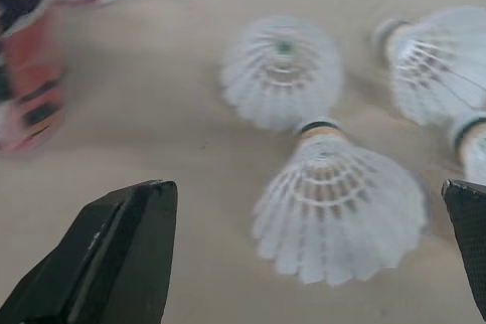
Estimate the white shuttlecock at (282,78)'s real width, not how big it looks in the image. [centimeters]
Approximately 6.9 centimeters.
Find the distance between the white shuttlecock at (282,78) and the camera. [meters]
Close to 0.223 meters.
